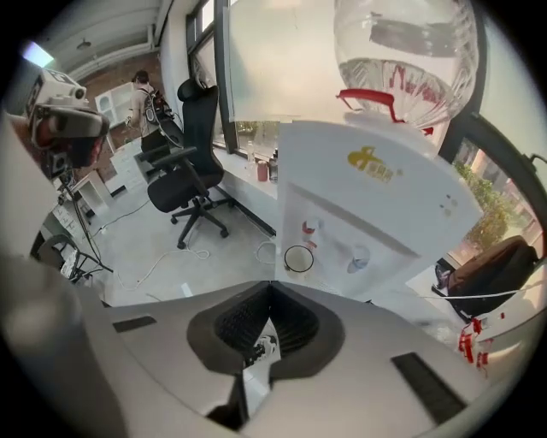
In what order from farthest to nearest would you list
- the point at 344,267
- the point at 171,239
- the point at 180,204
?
the point at 171,239 → the point at 180,204 → the point at 344,267

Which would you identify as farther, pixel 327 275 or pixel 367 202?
pixel 327 275

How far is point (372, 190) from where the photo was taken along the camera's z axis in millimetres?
133

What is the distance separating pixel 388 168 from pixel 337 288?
35.3 cm

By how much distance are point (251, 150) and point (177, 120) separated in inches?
74.33

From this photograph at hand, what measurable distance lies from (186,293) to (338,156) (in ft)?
3.58

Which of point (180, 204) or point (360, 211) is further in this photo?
point (180, 204)

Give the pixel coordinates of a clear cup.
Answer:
[298,257]

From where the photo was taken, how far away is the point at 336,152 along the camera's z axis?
0.462ft

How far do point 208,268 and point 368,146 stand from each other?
1063mm

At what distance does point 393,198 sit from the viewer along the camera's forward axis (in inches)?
4.63

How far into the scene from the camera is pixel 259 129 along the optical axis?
1.08 meters

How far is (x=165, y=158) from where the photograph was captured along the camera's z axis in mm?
483

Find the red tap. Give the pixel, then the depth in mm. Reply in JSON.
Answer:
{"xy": [309, 227], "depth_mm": 238}

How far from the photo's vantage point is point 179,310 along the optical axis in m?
0.05

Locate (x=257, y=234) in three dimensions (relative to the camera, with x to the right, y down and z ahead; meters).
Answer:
(-0.140, 0.154, 1.085)

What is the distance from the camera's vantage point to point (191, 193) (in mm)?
767

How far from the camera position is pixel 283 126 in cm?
17.4

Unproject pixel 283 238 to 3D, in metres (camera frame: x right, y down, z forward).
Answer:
(0.027, 0.064, 0.380)
